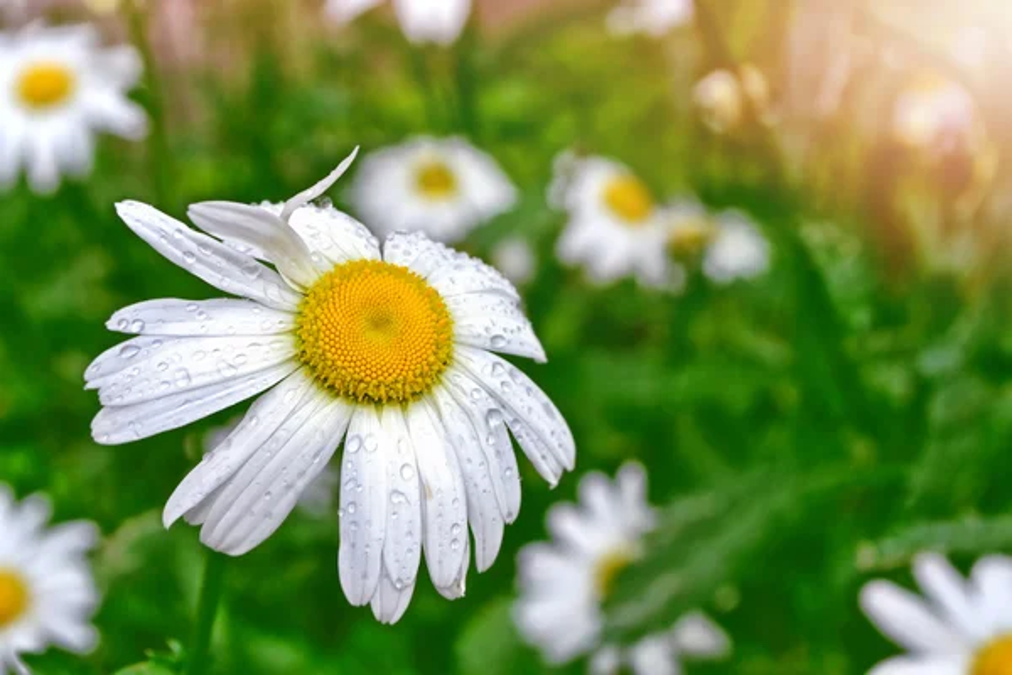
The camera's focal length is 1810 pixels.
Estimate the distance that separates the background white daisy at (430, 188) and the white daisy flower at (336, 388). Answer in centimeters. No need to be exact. 28
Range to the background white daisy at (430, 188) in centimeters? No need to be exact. 48
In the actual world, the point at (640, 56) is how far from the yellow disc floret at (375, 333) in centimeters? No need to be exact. 43
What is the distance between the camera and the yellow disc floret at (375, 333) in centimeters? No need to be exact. 21
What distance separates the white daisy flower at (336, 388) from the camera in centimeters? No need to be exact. 20
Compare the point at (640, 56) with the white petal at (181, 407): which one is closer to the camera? white petal at (181, 407)
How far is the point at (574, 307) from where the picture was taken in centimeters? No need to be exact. 48
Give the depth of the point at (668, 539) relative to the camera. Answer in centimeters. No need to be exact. 32
